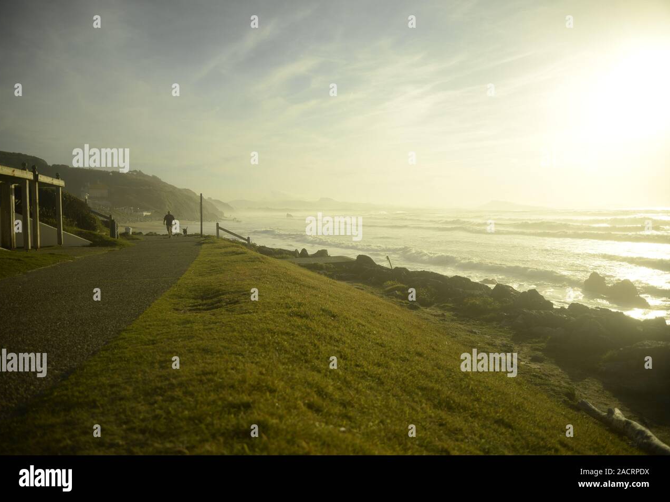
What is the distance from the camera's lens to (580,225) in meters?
71.0

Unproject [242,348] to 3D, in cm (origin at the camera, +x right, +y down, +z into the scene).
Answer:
(-174, 184, 730)

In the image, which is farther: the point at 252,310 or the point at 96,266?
the point at 96,266

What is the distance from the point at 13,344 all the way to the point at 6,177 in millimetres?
18726

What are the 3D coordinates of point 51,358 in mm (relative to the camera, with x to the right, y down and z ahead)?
(-4914, 1869, 6716)

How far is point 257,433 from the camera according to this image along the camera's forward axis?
173 inches

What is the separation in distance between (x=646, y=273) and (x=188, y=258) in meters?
35.9

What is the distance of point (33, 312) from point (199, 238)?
97.8 ft

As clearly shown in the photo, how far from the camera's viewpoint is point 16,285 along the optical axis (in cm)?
1278

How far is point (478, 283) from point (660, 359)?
1372 cm

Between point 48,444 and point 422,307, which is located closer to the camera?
point 48,444

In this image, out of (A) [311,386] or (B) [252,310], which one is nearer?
(A) [311,386]

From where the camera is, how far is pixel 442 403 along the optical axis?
7356 millimetres

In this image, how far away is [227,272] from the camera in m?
16.6

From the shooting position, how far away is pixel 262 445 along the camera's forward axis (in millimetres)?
4189

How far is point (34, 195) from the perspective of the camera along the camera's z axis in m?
22.9

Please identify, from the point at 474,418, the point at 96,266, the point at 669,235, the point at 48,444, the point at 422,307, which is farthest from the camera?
the point at 669,235

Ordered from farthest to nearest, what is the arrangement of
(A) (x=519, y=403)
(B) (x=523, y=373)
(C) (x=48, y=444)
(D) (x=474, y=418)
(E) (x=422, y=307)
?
(E) (x=422, y=307), (B) (x=523, y=373), (A) (x=519, y=403), (D) (x=474, y=418), (C) (x=48, y=444)

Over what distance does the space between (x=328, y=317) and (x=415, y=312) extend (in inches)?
402

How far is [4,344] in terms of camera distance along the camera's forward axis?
7.31 metres

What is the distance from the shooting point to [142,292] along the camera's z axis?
12.5 metres

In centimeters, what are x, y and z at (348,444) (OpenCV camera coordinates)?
(17, 231, 464)
